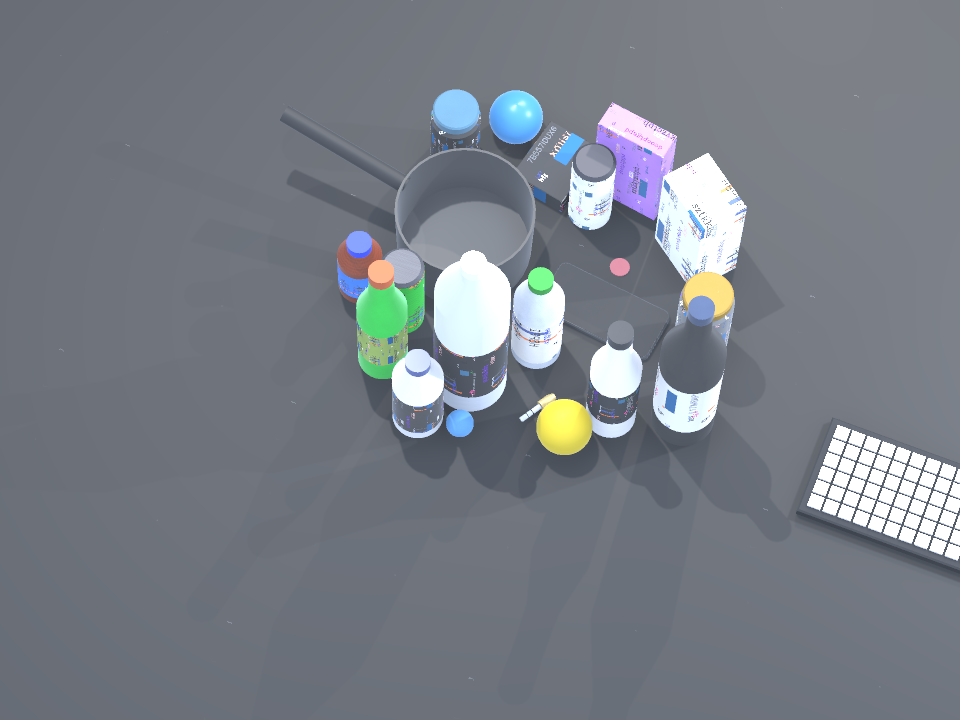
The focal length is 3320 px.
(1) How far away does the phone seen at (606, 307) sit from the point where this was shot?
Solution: 4.04 metres
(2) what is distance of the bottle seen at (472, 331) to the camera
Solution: 3.78 metres
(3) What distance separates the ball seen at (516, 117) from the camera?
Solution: 4.08 metres
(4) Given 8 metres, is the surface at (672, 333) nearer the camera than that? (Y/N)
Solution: Y
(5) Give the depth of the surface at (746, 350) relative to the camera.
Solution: 4.03 metres
